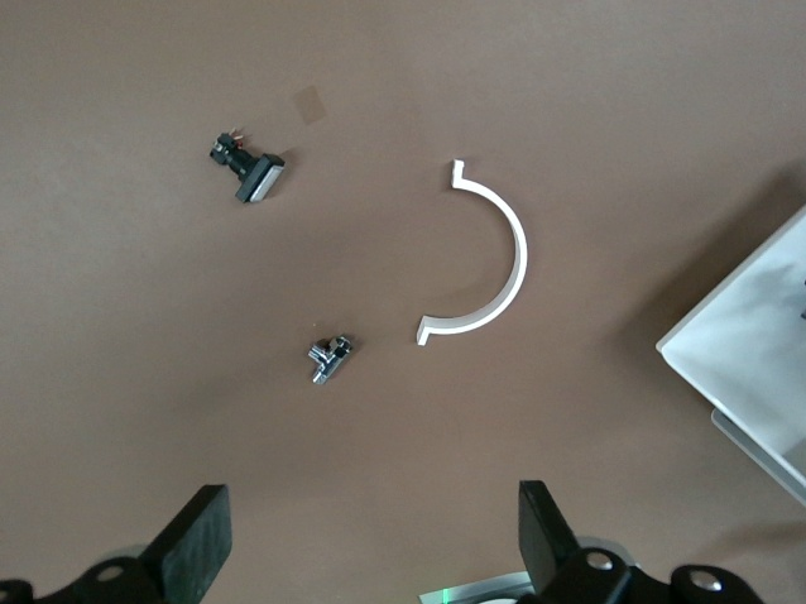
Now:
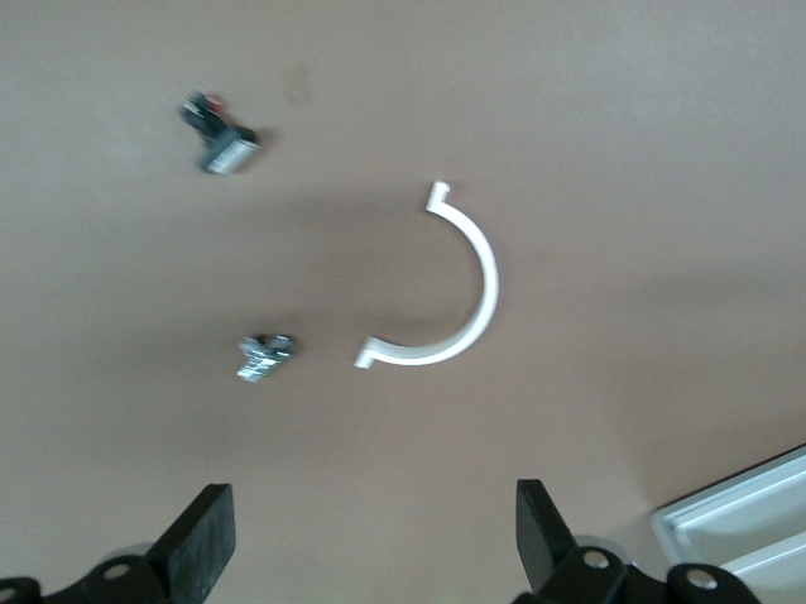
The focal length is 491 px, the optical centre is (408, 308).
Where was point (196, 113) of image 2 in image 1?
[222, 151]
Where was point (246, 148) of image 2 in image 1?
[275, 172]
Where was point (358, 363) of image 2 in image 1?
[417, 342]
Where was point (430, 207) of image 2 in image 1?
[453, 185]
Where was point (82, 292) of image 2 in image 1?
[149, 343]
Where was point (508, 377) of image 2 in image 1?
[553, 321]
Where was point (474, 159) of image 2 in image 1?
[481, 133]
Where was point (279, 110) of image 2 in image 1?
[298, 131]
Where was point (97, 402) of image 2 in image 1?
[183, 442]
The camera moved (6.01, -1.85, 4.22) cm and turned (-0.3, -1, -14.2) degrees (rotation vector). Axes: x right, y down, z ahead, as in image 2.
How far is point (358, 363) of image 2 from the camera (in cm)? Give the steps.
Match in image 1: (417, 342)
Lens distortion: small
Corrected for the turn = (417, 342) rotated by (0.3, 1, 14.2) degrees = (417, 342)
Shift in x = 417 - 358 = 59 px
Pixels from centre = 417 - 408 = 9 px
Depth = (focal length · move right - pixels from centre · move ahead) / shift = (491 · 6.01 - 9 · 4.22) / 59 = (2950.91 - 37.98) / 59 = 2912.93 / 59 = 49.4 cm
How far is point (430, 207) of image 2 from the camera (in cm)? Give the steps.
Match in image 1: (453, 185)
Lens distortion: small
Corrected for the turn = (453, 185) rotated by (0.3, 1, 14.2) degrees = (491, 198)
Shift in x = 491 - 430 = 61 px
Pixels from centre = 491 - 408 = 83 px
Depth = (focal length · move right - pixels from centre · move ahead) / shift = (491 · 6.01 - 83 · 4.22) / 61 = (2950.91 - 350.26) / 61 = 2600.65 / 61 = 42.6 cm
